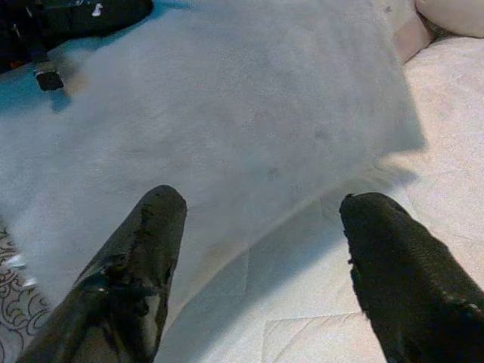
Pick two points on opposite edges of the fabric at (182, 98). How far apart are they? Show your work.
Actual size ≈ 18.0 cm
Endpoints: (144, 21), (253, 242)
Size in the image = sqrt((253 - 144)^2 + (242 - 21)^2) = 246 px
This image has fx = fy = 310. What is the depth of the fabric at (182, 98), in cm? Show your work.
Depth = focal length * actual size / size in the image = 310 * 18.0 / 246 = 22.7 cm
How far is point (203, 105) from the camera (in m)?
0.209
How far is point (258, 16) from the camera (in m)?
0.218
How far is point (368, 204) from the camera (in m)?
0.089
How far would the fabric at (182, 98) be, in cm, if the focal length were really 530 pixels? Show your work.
Depth = focal length * actual size / size in the image = 530 * 18.0 / 246 = 38.8 cm
